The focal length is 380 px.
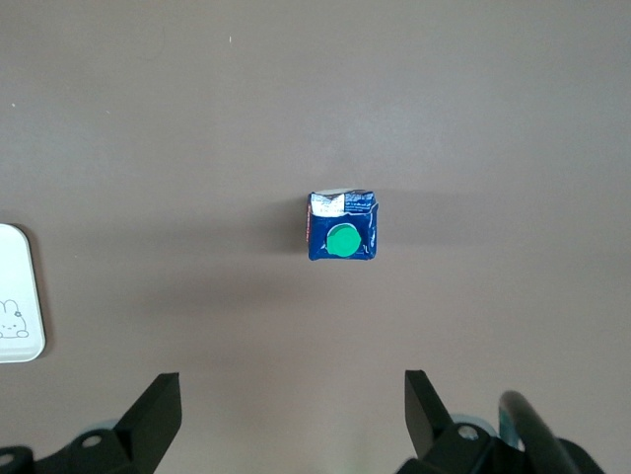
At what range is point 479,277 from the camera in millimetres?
594

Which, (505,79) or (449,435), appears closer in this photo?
(449,435)

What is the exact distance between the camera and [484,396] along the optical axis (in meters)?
0.628

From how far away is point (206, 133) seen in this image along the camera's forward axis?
0.556 meters

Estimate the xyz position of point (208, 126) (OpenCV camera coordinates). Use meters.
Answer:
(-0.159, -0.162, 0.554)

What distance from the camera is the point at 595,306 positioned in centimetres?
60.2

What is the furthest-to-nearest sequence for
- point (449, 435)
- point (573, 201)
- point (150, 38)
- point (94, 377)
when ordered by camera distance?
point (94, 377)
point (573, 201)
point (150, 38)
point (449, 435)

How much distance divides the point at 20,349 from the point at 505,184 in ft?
2.621

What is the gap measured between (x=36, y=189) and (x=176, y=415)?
1.886 feet

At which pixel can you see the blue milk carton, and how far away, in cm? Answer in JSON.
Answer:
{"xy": [340, 225], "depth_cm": 38.0}

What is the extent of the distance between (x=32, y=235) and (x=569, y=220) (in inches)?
32.39

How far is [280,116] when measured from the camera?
55.2cm

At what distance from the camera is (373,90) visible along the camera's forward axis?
0.547 metres

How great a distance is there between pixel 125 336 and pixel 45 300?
0.443ft

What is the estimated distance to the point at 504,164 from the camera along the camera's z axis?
0.564 m

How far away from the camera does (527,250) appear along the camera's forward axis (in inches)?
23.10

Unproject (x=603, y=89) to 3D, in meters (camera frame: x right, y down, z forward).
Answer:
(0.414, -0.215, 0.546)

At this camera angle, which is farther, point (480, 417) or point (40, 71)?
point (480, 417)
